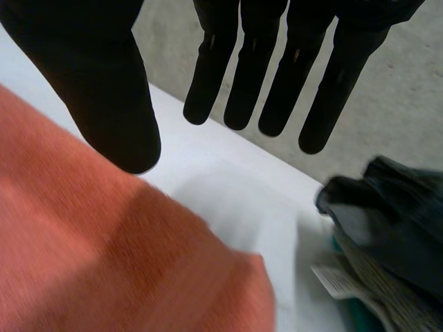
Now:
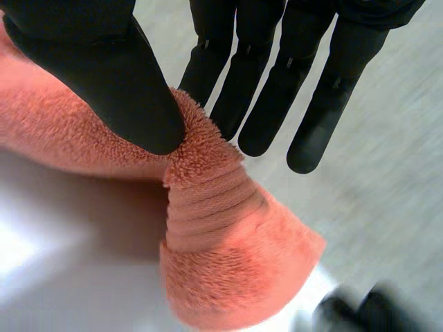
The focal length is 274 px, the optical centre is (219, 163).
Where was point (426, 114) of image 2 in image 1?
out of view
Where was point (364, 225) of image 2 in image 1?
[354, 119]
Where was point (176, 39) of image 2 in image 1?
out of view
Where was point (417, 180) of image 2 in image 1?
[398, 52]
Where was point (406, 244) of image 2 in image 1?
[401, 125]
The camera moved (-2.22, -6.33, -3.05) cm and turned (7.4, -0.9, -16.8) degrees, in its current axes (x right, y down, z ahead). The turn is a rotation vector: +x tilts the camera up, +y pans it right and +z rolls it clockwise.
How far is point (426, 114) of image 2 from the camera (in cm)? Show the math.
Match in image 1: out of view, so can't triangulate
Estimated depth ≈ 48.7 cm
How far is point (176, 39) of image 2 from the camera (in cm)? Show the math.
Match in image 1: out of view, so can't triangulate
Estimated depth ≈ 64.4 cm
